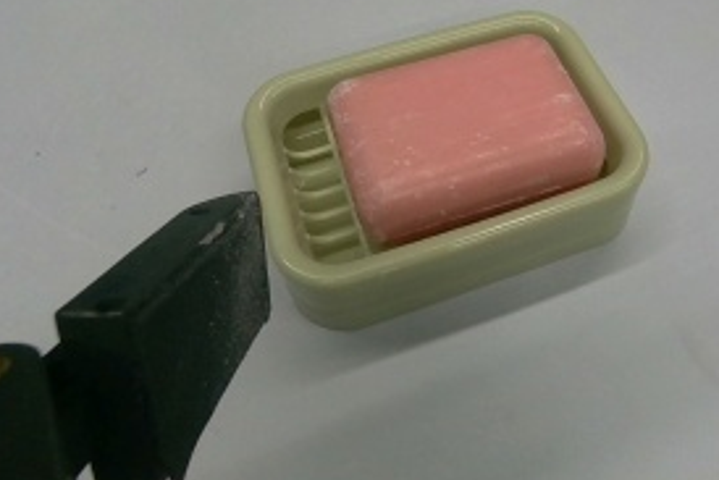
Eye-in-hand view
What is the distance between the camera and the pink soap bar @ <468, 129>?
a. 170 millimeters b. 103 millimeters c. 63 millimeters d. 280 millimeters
a
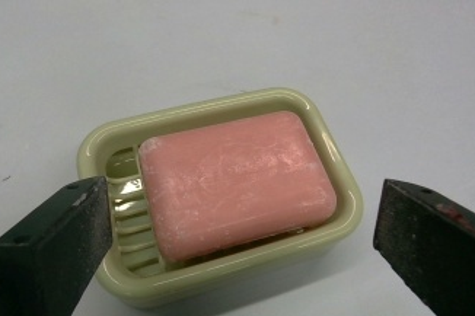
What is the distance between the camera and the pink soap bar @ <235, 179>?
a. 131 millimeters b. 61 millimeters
a
